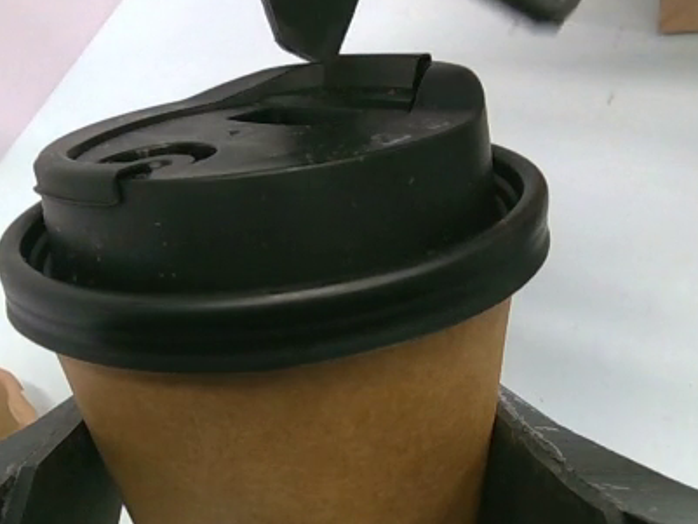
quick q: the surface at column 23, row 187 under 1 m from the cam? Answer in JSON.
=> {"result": true}
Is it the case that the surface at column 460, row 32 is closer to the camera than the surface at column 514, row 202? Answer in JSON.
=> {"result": false}
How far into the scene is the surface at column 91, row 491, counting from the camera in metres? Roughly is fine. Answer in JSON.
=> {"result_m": 0.11}
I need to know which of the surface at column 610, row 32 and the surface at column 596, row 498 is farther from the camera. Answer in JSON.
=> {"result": "surface at column 610, row 32"}
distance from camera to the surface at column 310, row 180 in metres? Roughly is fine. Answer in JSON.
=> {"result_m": 0.08}
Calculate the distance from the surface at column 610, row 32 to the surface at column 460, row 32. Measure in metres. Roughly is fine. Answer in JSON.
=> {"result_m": 0.10}
